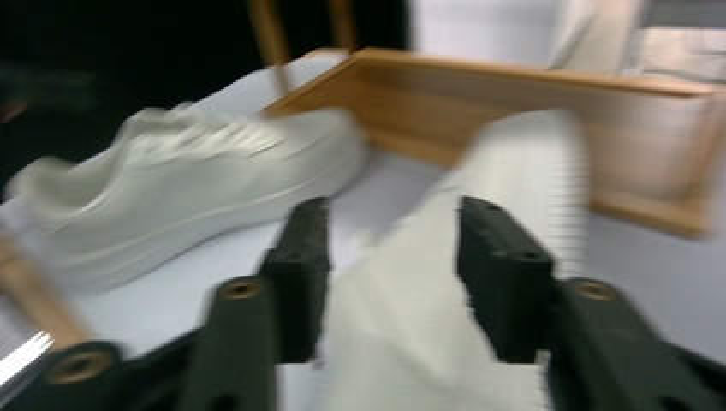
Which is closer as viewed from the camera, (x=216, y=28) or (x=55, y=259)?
(x=55, y=259)

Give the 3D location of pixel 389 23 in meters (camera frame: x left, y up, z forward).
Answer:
(-0.123, 0.819, 1.670)

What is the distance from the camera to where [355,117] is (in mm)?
448

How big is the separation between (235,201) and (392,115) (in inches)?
8.49

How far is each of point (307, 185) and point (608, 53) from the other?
2.144 metres

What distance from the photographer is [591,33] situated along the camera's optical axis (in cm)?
206.3

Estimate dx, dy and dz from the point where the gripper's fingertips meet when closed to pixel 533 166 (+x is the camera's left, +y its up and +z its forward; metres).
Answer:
(-0.073, 0.025, 0.066)

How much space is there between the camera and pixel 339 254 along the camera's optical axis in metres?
0.295

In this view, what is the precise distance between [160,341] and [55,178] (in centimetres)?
16.4

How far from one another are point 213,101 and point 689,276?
1.880 feet

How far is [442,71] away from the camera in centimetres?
50.7

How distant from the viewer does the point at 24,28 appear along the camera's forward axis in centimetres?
89.8

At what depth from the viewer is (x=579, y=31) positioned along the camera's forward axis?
198.5cm

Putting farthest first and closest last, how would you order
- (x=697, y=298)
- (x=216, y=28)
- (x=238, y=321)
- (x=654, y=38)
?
(x=654, y=38), (x=216, y=28), (x=697, y=298), (x=238, y=321)

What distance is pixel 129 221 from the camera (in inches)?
11.11

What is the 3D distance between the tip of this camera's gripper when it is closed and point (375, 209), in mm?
214

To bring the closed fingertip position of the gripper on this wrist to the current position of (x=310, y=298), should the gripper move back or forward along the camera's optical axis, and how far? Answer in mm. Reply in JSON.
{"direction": "back", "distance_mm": 38}

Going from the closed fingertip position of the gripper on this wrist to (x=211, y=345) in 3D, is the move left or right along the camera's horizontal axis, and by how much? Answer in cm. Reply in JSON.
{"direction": "left", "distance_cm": 3.1}

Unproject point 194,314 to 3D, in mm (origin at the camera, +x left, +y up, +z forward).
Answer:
(124, -81, 273)

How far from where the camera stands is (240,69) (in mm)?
1365

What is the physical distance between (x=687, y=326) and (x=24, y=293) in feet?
1.581

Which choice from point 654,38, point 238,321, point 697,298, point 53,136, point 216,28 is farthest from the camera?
point 654,38

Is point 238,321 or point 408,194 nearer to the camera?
point 238,321

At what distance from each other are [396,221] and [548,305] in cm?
24.1

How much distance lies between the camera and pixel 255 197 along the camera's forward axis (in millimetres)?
313

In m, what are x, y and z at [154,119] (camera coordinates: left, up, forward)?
(0.177, 0.073, 0.316)

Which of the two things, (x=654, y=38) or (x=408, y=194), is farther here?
(x=654, y=38)
